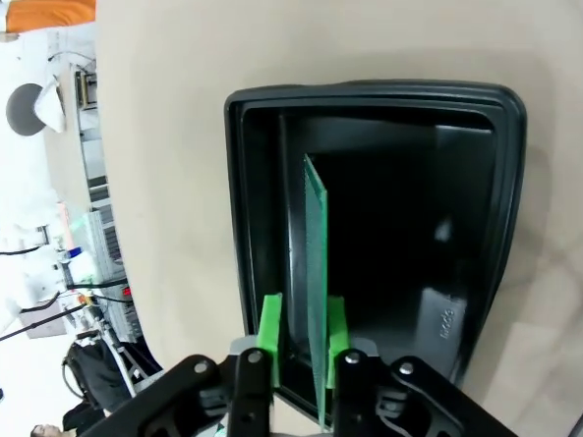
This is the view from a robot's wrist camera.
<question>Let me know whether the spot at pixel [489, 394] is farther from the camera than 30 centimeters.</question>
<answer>No</answer>
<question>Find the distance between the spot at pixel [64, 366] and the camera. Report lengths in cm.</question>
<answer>138.6 centimeters</answer>
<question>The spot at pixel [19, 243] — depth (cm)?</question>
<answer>177.0 centimeters</answer>
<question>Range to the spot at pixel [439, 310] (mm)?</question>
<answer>150 millimeters</answer>
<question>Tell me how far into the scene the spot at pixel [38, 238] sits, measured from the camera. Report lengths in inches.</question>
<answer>72.6 inches</answer>
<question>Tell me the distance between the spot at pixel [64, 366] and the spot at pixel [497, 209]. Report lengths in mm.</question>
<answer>1909 millimeters</answer>
